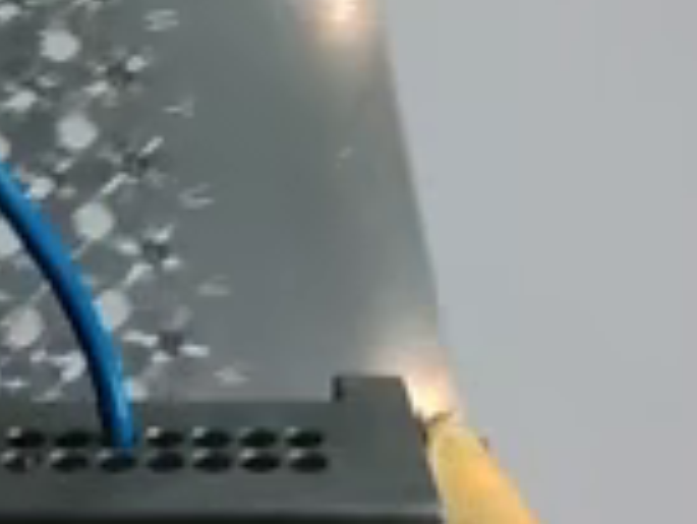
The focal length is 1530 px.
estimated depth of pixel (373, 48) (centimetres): 35
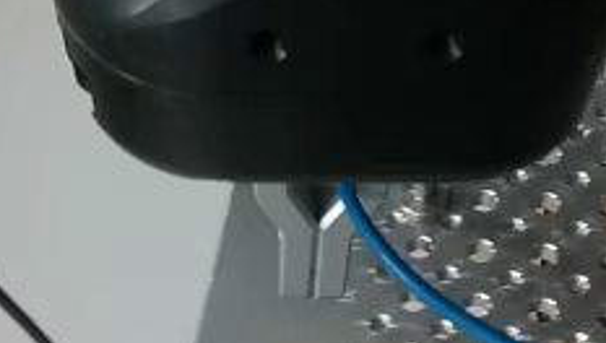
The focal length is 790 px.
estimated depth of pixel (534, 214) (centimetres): 27
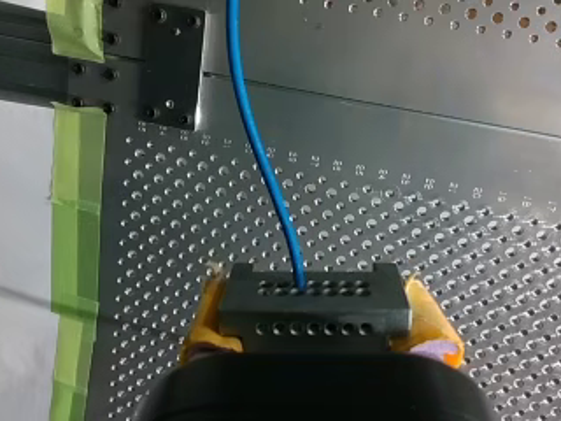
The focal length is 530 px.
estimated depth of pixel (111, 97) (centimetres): 48
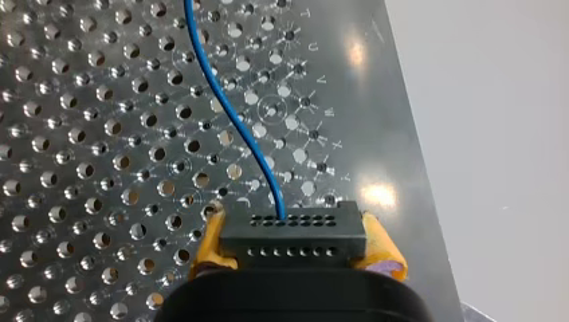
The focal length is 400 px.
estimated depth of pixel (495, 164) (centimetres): 25
